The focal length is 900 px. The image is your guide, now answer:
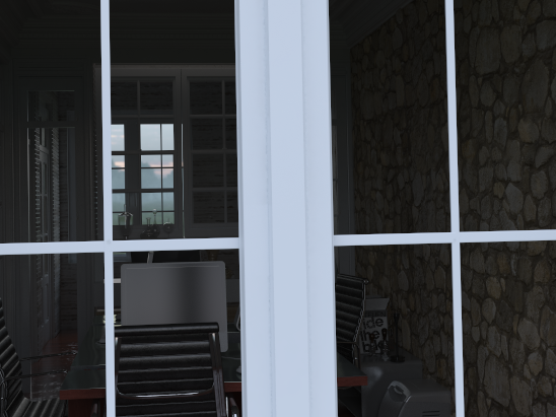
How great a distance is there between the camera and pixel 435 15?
211 inches

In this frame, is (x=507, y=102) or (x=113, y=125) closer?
(x=507, y=102)

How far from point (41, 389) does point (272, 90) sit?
20.1ft

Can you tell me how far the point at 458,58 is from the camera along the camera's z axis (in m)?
5.02

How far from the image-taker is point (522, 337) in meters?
4.24

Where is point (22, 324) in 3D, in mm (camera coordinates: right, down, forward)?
(-2053, 928, 7235)

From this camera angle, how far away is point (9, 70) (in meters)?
7.08

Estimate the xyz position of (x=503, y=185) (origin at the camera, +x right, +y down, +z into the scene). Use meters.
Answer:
(1.11, -0.12, 4.41)

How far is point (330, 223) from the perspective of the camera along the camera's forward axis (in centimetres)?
188

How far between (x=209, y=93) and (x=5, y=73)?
1.73 meters

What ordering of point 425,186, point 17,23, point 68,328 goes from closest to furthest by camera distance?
point 425,186, point 17,23, point 68,328

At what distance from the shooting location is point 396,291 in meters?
6.40

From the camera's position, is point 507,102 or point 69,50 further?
point 69,50

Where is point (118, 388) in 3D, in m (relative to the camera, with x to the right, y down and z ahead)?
(-0.62, 0.70, 3.53)

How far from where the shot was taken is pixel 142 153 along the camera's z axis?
7.70m

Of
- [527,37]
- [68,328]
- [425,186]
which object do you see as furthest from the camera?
[68,328]

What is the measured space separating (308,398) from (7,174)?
5703 millimetres

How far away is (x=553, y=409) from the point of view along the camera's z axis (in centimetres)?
394

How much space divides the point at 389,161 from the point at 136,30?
237 cm

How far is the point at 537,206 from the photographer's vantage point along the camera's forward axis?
160 inches

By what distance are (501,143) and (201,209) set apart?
3.83 metres

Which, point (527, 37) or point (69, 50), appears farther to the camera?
point (69, 50)

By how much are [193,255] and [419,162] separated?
1561 mm
